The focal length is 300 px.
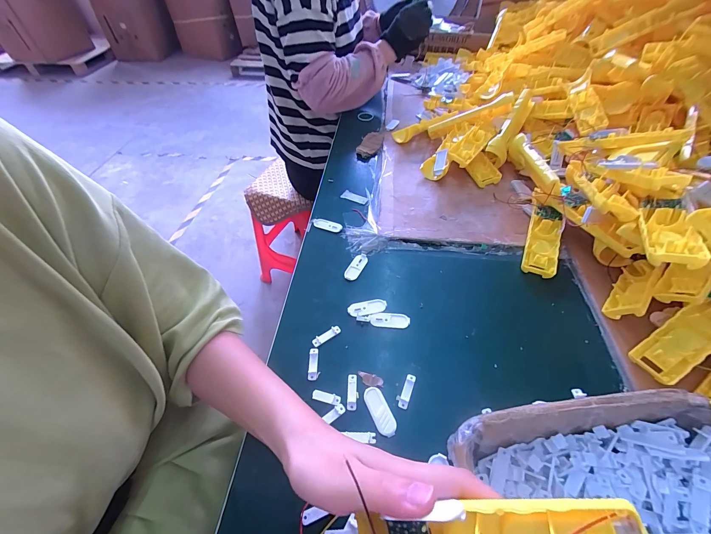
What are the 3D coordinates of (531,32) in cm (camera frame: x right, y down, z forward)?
(46.7, -61.8, 80.4)

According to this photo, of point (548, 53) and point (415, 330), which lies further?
point (548, 53)

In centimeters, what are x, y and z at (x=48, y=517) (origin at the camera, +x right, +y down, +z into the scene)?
(-19.6, 16.0, 19.4)

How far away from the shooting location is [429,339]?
1.233 ft

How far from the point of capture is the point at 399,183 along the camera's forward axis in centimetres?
57.3

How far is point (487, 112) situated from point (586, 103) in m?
0.193

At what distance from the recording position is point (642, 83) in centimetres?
54.5

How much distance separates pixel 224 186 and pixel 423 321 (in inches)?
71.27

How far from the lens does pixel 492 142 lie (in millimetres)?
560

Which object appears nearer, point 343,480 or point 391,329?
point 343,480

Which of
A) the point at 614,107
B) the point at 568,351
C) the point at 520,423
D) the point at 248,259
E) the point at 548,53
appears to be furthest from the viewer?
the point at 248,259

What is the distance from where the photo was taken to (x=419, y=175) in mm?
578

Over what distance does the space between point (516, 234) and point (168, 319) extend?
0.482m

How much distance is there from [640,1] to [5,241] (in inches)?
44.35

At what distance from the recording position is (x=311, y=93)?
0.685 m

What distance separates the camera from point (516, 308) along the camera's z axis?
1.318ft

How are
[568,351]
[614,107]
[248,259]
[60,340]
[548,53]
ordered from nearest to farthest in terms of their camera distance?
[60,340] → [568,351] → [614,107] → [548,53] → [248,259]

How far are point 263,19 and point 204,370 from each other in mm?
731

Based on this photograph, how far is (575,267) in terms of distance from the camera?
0.433 metres

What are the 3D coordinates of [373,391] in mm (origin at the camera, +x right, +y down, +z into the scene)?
(20, 135, 330)

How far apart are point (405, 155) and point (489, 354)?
0.440 meters

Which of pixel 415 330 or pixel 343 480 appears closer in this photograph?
pixel 343 480

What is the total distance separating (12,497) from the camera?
175mm
